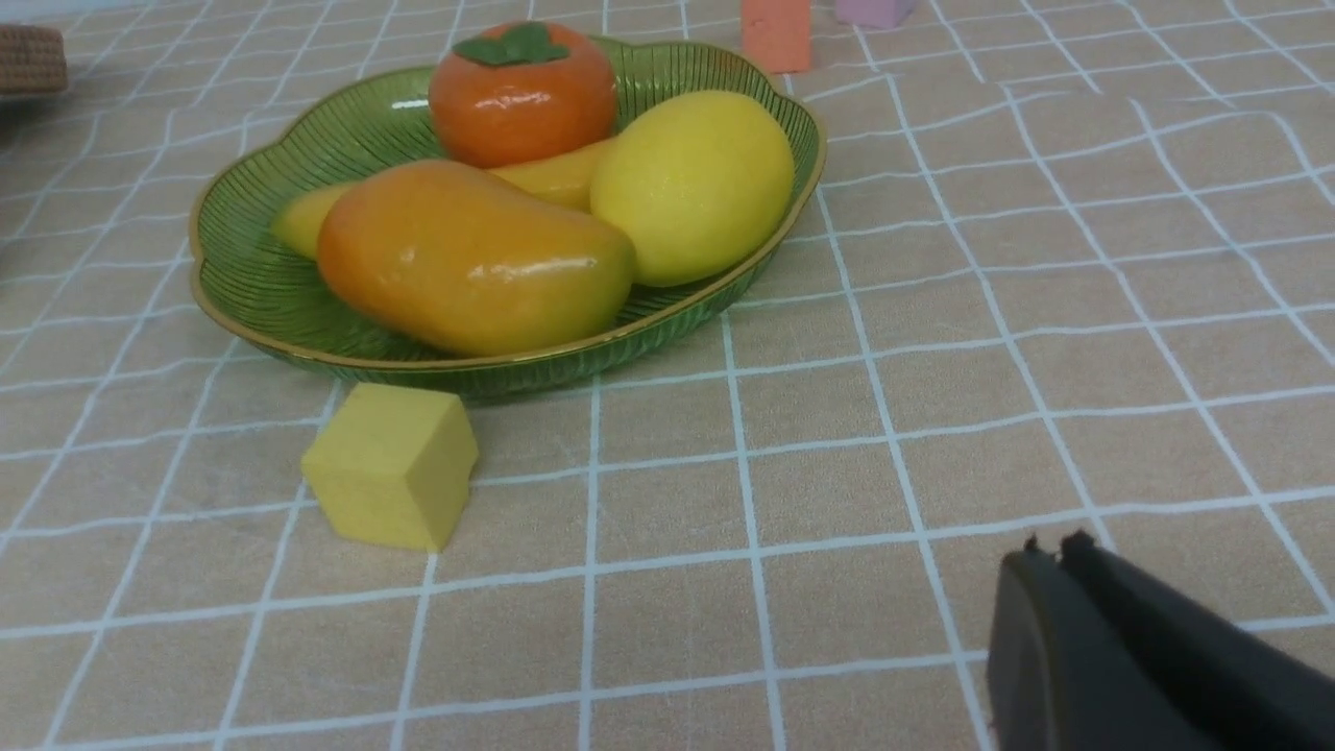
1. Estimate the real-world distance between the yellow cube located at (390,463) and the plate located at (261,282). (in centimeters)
~14.2 cm
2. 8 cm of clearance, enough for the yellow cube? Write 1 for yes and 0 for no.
1
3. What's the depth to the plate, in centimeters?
It's about 36.6 cm away.
